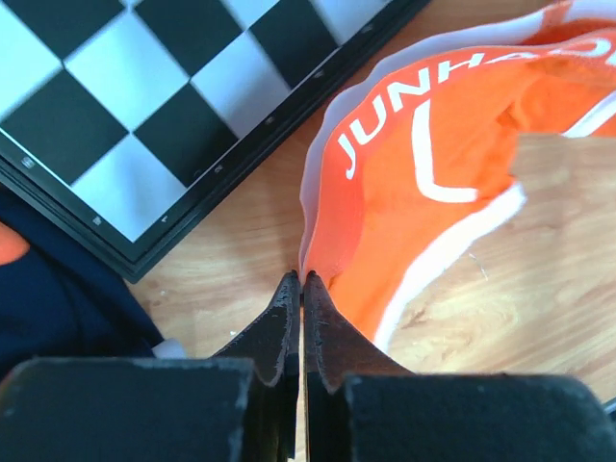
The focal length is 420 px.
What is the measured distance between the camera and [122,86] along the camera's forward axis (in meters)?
0.178

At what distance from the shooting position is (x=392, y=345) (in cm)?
31.6

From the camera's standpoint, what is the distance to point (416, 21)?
0.254 m

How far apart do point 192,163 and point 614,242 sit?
0.424 meters

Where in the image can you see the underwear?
(439,165)

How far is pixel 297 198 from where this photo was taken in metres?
0.251

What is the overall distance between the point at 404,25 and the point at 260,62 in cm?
8.8

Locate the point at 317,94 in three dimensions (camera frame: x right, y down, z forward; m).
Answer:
(0.005, -0.071, 0.216)

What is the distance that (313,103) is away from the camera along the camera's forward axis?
0.712ft

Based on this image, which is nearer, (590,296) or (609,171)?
(609,171)

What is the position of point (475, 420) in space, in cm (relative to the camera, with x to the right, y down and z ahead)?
(1.3, 1.5, 3.2)

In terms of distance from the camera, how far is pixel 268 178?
0.785 feet

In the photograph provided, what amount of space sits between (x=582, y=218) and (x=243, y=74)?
343 mm

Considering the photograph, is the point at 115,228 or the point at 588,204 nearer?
the point at 115,228

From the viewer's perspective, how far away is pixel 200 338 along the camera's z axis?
246 millimetres

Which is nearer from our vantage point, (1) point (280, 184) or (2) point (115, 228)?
(2) point (115, 228)

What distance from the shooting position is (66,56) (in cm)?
16.6

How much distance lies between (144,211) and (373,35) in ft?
0.491
